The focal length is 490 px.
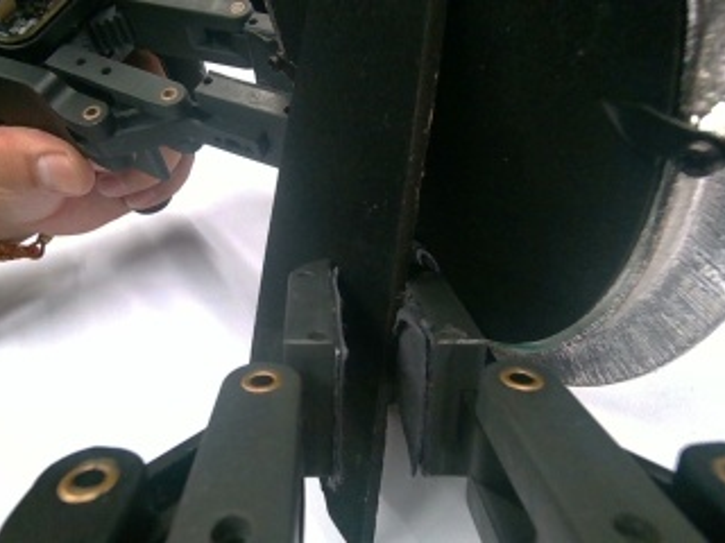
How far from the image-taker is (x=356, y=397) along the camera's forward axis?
93 millimetres

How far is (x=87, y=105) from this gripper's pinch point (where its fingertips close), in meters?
0.104

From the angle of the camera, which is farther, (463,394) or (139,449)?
(139,449)

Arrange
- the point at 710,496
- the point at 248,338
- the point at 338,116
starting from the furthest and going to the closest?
the point at 248,338
the point at 338,116
the point at 710,496

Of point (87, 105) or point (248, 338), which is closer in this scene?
point (87, 105)

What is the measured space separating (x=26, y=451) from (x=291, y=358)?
18.1cm

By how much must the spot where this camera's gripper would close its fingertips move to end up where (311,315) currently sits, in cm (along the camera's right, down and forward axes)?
(-0.8, 0.1, -3.2)

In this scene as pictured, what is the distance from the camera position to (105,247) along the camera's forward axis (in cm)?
27.9

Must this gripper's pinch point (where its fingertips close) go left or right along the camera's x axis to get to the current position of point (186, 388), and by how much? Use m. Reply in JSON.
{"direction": "left", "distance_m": 0.069}

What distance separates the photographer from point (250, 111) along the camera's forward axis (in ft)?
0.469

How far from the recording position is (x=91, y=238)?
0.954ft

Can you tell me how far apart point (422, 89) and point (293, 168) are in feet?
0.149

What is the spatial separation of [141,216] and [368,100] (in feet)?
0.809

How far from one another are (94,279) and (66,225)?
45 millimetres

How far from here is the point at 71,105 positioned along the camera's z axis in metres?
0.142

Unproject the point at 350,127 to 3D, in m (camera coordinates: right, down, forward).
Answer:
(-0.003, -0.027, 0.093)

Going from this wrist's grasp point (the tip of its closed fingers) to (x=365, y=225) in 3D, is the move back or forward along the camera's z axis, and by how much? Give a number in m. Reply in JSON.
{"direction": "back", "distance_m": 0.022}

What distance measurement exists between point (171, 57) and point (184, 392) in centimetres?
13.1

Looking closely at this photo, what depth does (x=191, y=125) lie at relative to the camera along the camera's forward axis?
14.5 centimetres

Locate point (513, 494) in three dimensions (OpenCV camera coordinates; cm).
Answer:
(2.0, 3.0, 6.7)

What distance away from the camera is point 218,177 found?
29.9cm

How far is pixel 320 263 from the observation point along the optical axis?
9.9 cm

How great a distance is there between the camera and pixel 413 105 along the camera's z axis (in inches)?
3.16

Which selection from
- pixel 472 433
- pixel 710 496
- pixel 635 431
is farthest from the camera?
pixel 635 431

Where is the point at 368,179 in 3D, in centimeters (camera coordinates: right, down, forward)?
(0.1, -1.7, 8.9)

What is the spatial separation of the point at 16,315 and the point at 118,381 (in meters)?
0.105

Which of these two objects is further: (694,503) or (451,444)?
(451,444)
